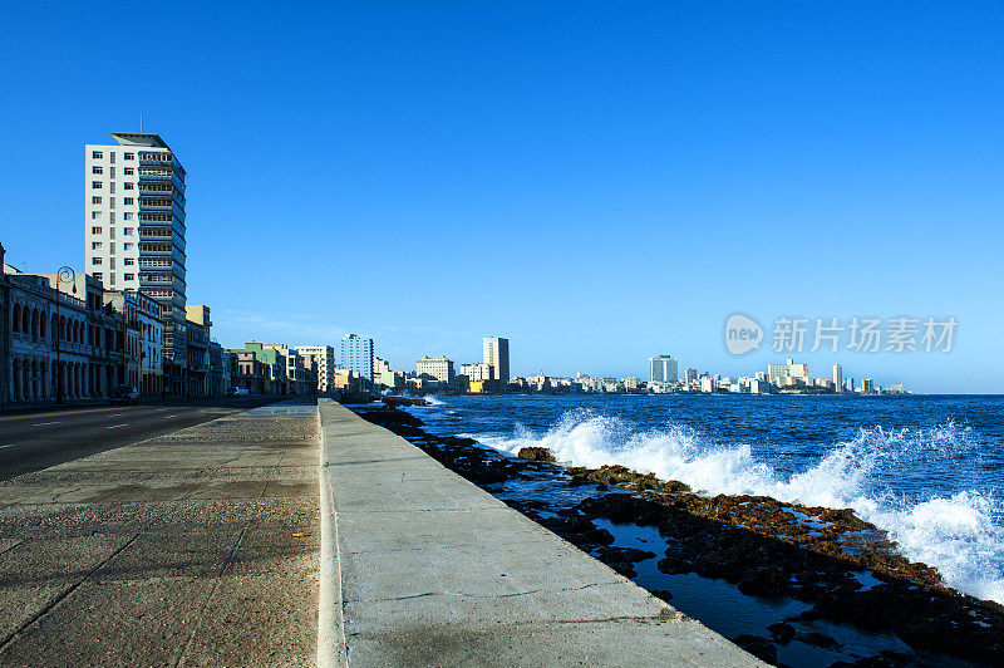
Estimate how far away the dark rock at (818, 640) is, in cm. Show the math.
Edge pixels: (799, 634), (840, 646)
Actual span ≈ 37.6 cm
Span in the image = √((840 - 799)² + (646 - 634)²) = 43 px
Focal length ≈ 690 px
Depth = focal length · actual span / span in the image = 690 · 37.6 / 43 = 603.3 cm
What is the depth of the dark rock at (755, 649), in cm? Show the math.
Edge pixels: (731, 640), (777, 664)
Actual span ≈ 44.1 cm
Span in the image = √((777 - 731)² + (664 - 640)²) = 52 px
Depth = focal length · actual span / span in the image = 690 · 44.1 / 52 = 585.2 cm
